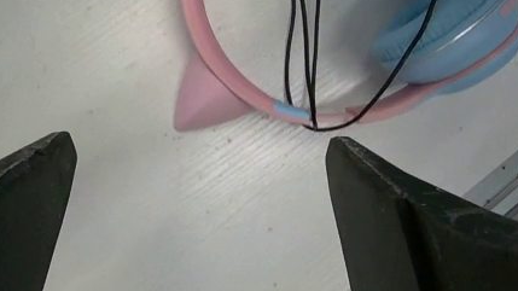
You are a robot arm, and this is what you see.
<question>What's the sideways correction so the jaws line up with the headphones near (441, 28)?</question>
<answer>12.6 cm right</answer>
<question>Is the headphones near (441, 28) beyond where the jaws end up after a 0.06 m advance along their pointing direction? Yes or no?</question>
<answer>Yes</answer>
